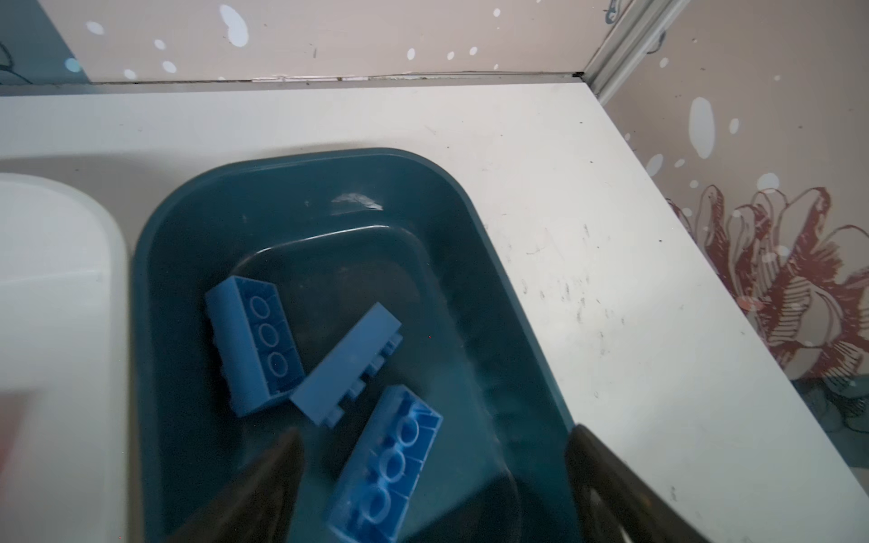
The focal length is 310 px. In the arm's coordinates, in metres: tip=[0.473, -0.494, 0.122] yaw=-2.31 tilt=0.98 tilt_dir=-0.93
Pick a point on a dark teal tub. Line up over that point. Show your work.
Dark teal tub: pixel (290, 197)
Going straight down, the gripper lands at: (392, 439)
Gap right in the picture ≈ -0.070 m
Gap up in the picture ≈ 0.118 m
Picture right, in the arm's axes = (cos(yaw), sin(yaw)) = (cos(-2.31), sin(-2.31)) = (-0.674, -0.739)
Picture up, in the arm's axes = (-sin(yaw), cos(yaw)) = (0.739, -0.674)
Move = gap right × picture right + gap up × picture up = -0.070 × (-0.674, -0.739) + 0.118 × (0.739, -0.674) = (0.134, -0.028) m
New position = tip + move = (0.473, -0.494) + (0.134, -0.028) = (0.607, -0.522) m
Distance to move = √(0.134² + (-0.028)²) = 0.137 m
Lined up before moving (within 0.02 m)? 0.137 ≥ 0.02, so no
